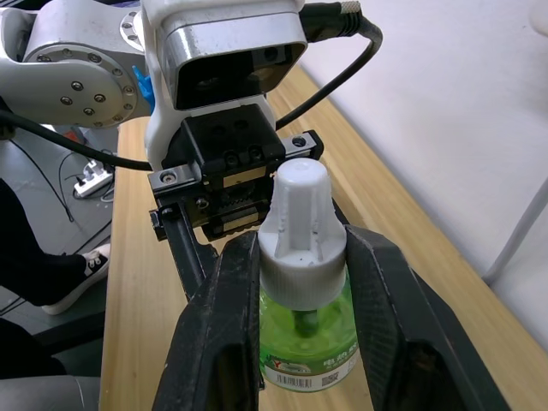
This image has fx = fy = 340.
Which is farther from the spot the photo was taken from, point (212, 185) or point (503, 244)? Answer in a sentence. Comparing how far point (212, 185) and point (503, 244) are from the camera, the farther is point (503, 244).
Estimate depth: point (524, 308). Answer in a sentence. Measured from the camera, point (524, 308) is 22.4 cm away.
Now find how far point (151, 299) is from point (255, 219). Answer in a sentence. Point (255, 219) and point (151, 299) are 15.8 cm apart.
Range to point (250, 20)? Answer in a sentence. Looking through the camera, point (250, 20) is about 9.3 cm away.
